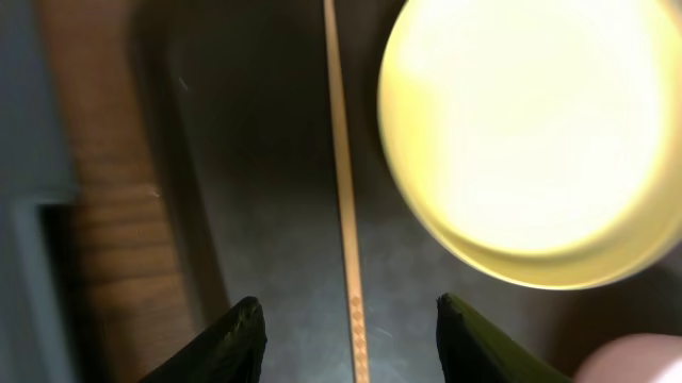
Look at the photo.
Looking at this photo, is point <20, 36> or point <585, 85> farther from where the picture was taken?
1) point <585, 85> 2) point <20, 36>
Answer:
1)
Please estimate how far point <359, 331> lies from point <206, 102>.
1) 3.3 cm 2) 14.4 cm 3) 8.8 cm 4) 5.4 cm
Answer:
2)
Now determine: point <551, 259> or point <3, 260>, which is farther from the camera?
1) point <3, 260> 2) point <551, 259>
Answer:
2)
Depth reading at point <206, 102>?
1) 18.0 cm 2) 11.7 cm
Answer:
1)
How far does the camera sit from point <645, 163>?
1) 19.6 cm 2) 43.1 cm 3) 8.9 cm
Answer:
1)
24 cm — is point <359, 331> closer than that to the camera?
1) Yes 2) No
Answer:
1)
